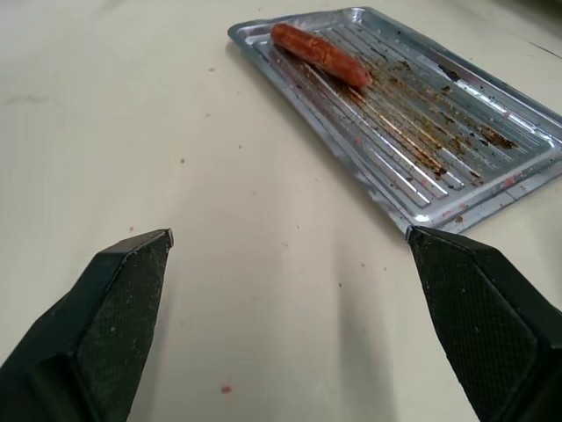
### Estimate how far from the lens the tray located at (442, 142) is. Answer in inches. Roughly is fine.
roughly 9 in

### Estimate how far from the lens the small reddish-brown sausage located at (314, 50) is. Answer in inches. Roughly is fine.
roughly 10 in

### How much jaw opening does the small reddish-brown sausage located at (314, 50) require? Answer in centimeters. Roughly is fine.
roughly 2 cm

